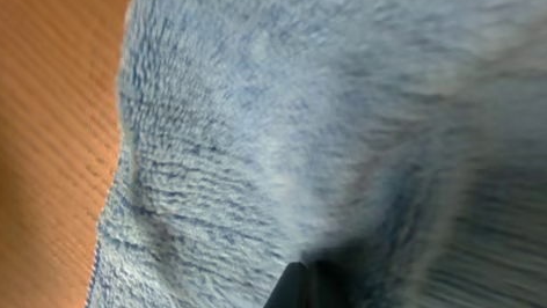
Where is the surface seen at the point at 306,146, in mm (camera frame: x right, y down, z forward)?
(8, -2, 92)

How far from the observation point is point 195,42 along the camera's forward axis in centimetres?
9.4

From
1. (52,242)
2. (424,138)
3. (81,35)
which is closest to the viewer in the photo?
(424,138)

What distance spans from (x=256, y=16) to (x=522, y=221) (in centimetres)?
7.6

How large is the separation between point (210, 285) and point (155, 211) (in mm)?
26

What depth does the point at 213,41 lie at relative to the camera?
0.09m

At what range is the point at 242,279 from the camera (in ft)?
0.35

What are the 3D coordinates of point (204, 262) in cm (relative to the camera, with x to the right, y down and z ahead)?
(-1.9, 3.1, 10.9)

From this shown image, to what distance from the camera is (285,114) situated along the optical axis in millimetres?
92

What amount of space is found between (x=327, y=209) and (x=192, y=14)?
58 mm

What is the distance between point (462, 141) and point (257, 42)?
0.170 feet

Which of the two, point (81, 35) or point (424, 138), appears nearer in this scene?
point (424, 138)

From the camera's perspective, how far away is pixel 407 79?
0.261 feet

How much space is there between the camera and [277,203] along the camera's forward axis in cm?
9.8

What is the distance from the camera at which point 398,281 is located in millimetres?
92

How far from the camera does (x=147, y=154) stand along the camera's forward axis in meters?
0.11

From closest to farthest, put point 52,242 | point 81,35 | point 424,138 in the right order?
point 424,138
point 81,35
point 52,242

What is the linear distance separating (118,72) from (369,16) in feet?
0.22

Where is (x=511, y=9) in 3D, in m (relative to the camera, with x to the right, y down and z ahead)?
(0.047, -0.028, 0.069)

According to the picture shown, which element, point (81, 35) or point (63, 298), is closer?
point (81, 35)

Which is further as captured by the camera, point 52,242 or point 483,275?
point 52,242

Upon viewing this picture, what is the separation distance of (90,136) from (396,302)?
9.5 cm

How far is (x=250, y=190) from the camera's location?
100 millimetres
